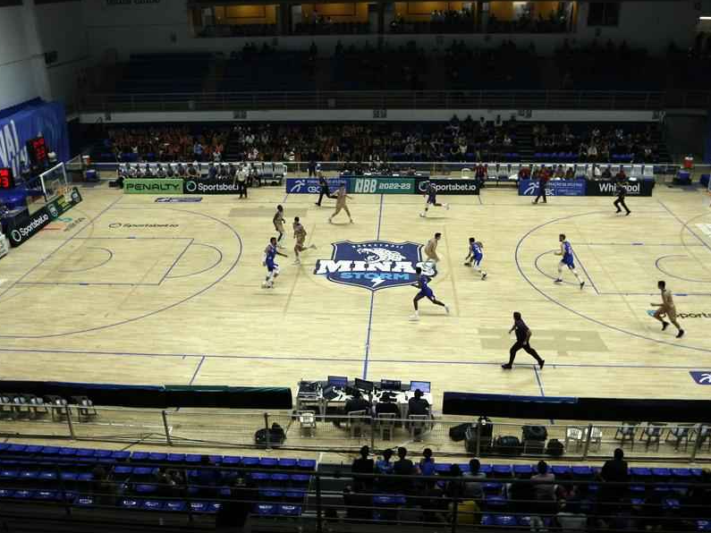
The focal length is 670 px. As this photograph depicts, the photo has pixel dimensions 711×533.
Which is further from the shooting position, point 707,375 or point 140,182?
point 140,182

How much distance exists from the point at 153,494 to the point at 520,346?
29.3ft

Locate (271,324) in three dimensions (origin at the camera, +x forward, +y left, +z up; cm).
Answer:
(1728, 219, -151)

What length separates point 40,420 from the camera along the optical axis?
535 inches

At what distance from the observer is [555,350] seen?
16007mm

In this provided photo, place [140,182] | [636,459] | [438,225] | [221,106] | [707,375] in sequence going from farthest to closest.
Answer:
[221,106] → [140,182] → [438,225] → [707,375] → [636,459]

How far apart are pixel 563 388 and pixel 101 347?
36.1 ft

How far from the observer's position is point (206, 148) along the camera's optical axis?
3311 cm

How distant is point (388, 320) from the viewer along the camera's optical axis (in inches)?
684

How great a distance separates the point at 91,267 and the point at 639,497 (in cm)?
1739

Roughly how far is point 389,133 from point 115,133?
14.4 metres

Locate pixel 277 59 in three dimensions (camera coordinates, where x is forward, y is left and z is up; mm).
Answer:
(38087, 4429, 11729)

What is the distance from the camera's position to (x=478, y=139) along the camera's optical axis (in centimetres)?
3266

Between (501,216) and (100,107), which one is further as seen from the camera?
(100,107)

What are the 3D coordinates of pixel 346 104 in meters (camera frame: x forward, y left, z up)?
(34.44, 0.47, 8.31)

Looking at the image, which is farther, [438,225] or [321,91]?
[321,91]

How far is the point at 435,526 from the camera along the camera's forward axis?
6.15 meters

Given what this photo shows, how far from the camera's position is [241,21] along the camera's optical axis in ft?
140

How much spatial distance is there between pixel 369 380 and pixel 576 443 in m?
4.45

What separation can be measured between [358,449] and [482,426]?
7.78 ft

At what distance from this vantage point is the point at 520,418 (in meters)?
12.9

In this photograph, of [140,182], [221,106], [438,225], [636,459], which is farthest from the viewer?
[221,106]

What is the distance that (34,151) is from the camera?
29.9m
